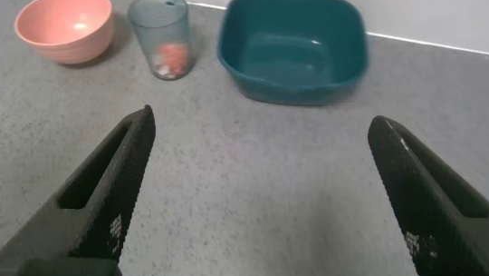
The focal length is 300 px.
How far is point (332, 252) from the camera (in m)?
0.337
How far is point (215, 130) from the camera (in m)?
0.430
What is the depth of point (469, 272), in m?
0.069
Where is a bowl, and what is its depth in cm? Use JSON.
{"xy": [64, 24], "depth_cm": 51.1}
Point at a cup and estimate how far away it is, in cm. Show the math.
Pixel: (160, 35)
Edge pixels: (138, 39), (190, 33)
Size in pixels = sqrt((190 - 138)**2 + (39 - 33)**2) = 52 px
Physical size ~ 7.4 cm
Distance from the camera = focal length * physical size / size in pixels = 300 * 7.4 / 52 = 42.7 cm
